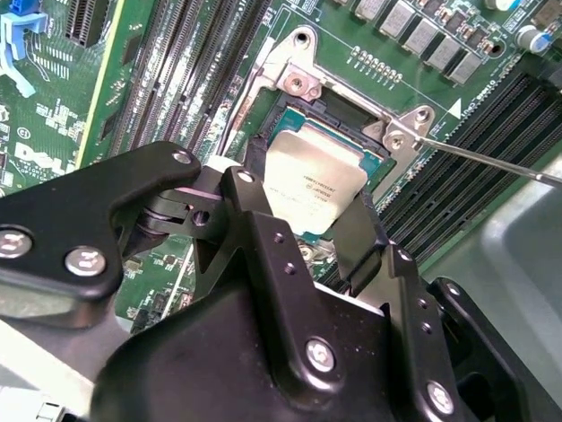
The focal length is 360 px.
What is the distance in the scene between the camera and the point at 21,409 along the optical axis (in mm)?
212

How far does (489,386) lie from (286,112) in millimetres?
106

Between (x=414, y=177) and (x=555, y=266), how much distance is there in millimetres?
65

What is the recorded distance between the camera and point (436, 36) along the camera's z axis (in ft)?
0.387

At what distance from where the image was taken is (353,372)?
7.3cm

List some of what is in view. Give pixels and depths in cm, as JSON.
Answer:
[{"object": "cpu", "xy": [317, 184], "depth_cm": 14.9}, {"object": "thin metal locking lever", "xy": [495, 161], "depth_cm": 10.9}]

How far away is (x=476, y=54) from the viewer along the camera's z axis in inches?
4.84

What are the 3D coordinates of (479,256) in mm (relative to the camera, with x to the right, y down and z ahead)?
(95, 22, 169)

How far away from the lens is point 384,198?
0.536ft

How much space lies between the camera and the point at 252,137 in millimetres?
139

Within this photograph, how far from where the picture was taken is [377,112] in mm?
136

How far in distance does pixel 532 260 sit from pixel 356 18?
122 millimetres

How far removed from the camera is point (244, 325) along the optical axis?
2.74 inches

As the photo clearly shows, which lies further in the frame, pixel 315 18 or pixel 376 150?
pixel 376 150

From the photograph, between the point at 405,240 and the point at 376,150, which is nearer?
the point at 376,150

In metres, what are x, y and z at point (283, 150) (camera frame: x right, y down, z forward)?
(0.001, -0.024, 0.139)

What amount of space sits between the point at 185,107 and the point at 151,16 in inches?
1.28

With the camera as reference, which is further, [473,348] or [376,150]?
[376,150]
